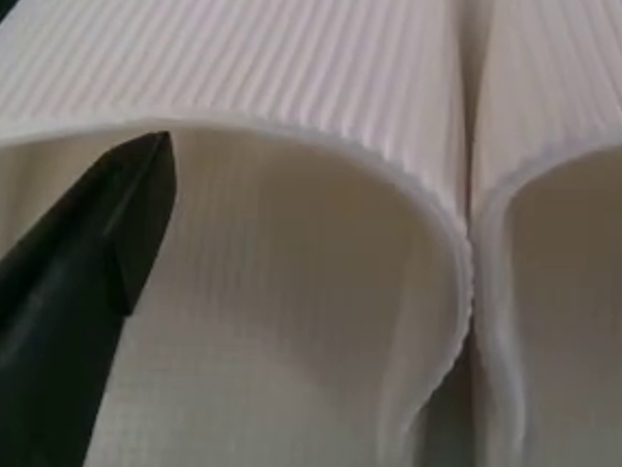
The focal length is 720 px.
I want to know how far point (313, 361) is from the camera.
=> About 177 millimetres
Find out if point (559, 308) is farther than 100 millimetres from the camera
Yes or no?
=> Yes
i need the depth for point (297, 446)
=> About 170 millimetres
How far away from the viewer does point (376, 378) sit?
=> About 175 millimetres
Q: distance between point (317, 415) and point (297, 446)?
=> About 8 millimetres
